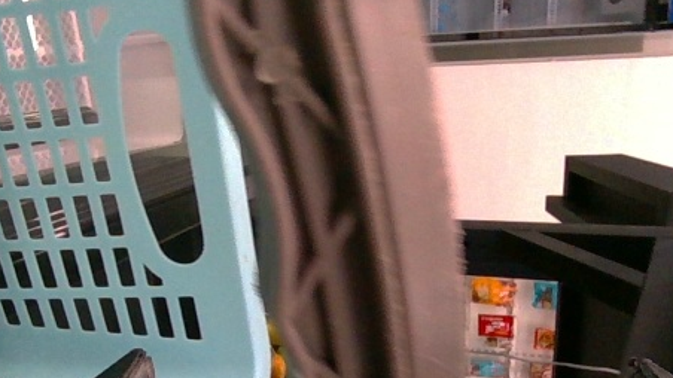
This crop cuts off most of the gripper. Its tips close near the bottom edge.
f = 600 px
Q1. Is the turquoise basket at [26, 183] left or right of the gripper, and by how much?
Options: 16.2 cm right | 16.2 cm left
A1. 16.2 cm left

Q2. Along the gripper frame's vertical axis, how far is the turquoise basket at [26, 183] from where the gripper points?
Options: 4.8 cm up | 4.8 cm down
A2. 4.8 cm down

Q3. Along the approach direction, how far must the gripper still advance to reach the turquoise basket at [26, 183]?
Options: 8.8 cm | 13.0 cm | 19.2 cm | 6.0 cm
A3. 19.2 cm

